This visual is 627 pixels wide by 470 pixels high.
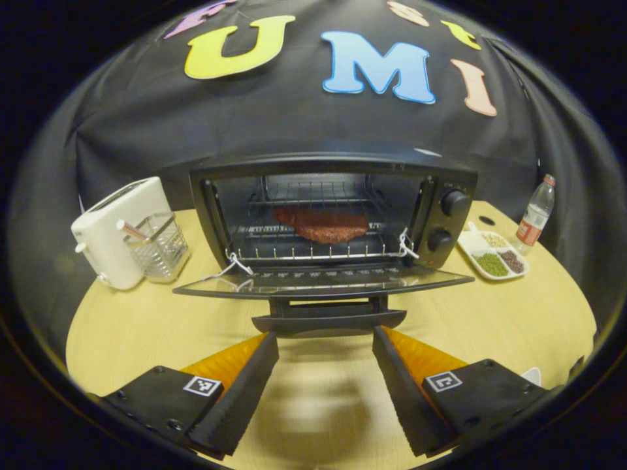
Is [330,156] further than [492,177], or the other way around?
[492,177]

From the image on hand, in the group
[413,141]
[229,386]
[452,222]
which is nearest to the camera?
[229,386]

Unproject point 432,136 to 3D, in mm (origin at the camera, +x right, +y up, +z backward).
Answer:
(361, 348, -499)

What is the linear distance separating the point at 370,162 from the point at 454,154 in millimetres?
562

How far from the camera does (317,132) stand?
503 millimetres

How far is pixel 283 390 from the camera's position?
0.165 m

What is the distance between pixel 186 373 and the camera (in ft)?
0.212

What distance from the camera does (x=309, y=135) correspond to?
1.658ft

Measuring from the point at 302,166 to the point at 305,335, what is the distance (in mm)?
175

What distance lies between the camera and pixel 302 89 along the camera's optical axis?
42.6cm

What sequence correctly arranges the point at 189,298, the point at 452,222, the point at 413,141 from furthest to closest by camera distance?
the point at 413,141
the point at 189,298
the point at 452,222

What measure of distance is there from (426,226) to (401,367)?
0.721ft

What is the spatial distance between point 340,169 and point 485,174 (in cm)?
71.7

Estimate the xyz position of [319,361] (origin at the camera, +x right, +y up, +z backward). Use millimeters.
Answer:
(5, -166, -200)

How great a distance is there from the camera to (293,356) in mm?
207

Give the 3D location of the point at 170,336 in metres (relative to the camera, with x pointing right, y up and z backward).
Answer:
(-0.210, -0.165, -0.215)

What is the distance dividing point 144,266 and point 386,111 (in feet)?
2.356

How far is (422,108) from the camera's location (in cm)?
45.2

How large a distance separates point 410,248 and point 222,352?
276 mm

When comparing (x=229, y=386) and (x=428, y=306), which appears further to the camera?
(x=428, y=306)

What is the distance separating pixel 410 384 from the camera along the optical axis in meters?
0.063

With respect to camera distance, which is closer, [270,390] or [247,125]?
[270,390]

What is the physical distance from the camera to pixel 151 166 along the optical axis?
0.468m
